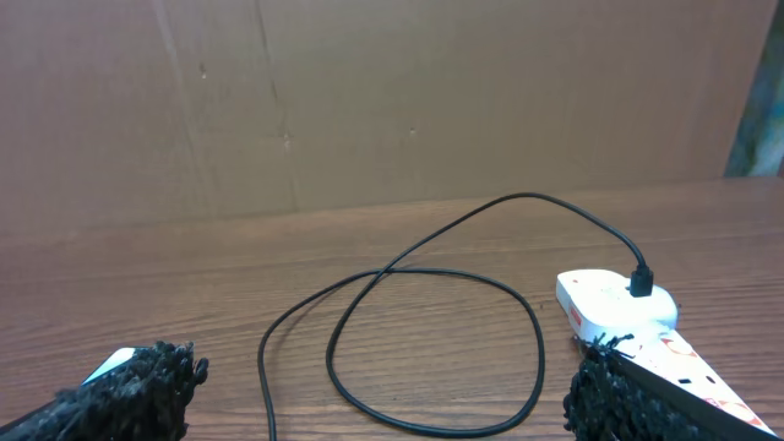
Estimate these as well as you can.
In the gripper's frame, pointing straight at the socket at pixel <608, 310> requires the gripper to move down.
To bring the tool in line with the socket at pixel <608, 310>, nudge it right.
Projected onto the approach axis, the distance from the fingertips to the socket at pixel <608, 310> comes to 0.168 m.
